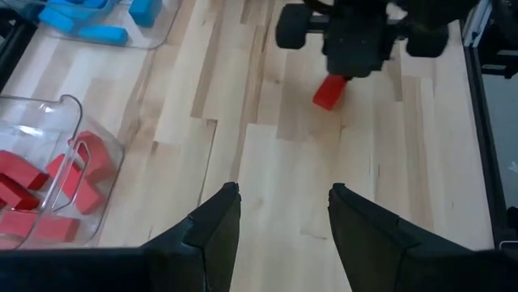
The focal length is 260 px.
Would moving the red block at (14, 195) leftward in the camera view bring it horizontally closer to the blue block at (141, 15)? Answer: no
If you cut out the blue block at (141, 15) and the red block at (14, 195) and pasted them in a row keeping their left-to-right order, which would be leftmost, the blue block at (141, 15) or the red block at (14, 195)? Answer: the red block
